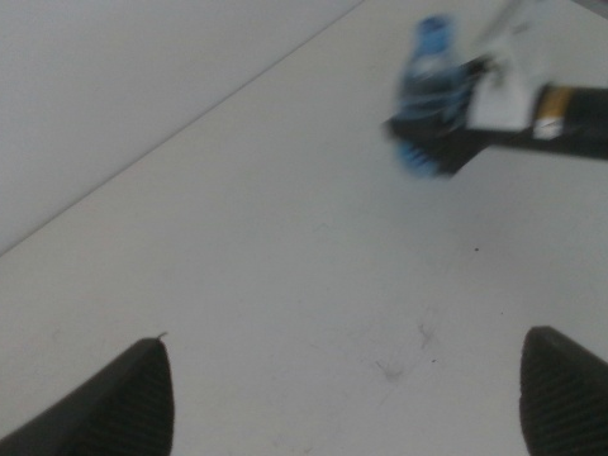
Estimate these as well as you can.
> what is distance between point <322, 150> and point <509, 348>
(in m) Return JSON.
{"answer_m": 0.292}
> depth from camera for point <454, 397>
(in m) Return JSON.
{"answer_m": 0.494}
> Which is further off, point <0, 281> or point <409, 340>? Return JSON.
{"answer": "point <0, 281>"}
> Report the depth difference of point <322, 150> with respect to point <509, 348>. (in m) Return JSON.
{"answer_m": 0.139}
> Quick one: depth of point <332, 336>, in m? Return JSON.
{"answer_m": 0.536}
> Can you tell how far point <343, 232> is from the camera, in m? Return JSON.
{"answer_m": 0.591}
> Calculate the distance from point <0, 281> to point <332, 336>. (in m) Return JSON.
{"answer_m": 0.351}
